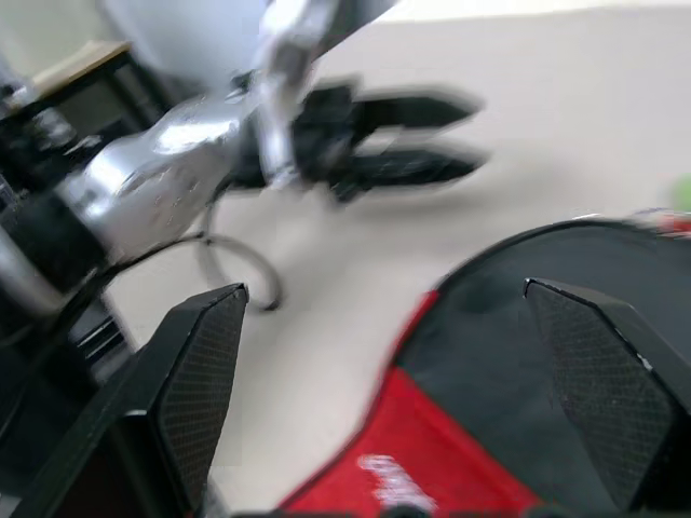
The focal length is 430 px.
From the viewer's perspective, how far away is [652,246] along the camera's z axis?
231mm

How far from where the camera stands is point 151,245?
26.5cm

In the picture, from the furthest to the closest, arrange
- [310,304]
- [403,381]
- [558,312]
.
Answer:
1. [310,304]
2. [403,381]
3. [558,312]

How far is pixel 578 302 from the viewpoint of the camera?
8.3 centimetres

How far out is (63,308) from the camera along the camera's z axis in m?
0.25

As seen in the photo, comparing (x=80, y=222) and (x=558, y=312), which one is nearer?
(x=558, y=312)

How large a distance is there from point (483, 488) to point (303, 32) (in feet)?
0.71

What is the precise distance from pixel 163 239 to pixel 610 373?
25.3cm

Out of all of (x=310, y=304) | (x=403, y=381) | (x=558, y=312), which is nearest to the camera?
(x=558, y=312)

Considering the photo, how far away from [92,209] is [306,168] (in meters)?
0.12

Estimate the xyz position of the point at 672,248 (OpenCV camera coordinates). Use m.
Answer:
(0.177, -0.005, 0.226)

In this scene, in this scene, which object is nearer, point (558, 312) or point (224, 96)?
point (558, 312)

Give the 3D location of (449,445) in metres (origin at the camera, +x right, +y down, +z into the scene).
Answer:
(0.050, 0.086, 0.195)

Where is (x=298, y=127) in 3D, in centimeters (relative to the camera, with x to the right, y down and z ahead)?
(-2.4, -7.3, 24.0)

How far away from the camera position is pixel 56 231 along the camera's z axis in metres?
0.23

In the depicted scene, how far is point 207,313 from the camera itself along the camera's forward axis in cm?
8.0

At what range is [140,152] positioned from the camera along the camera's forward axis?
0.24 metres

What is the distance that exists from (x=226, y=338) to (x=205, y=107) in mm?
207

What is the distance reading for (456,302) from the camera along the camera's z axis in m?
0.25

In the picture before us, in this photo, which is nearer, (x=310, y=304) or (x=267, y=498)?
(x=267, y=498)

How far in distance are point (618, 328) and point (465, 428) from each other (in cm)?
14.3

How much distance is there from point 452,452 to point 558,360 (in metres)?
0.12

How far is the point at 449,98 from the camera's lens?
0.26 meters
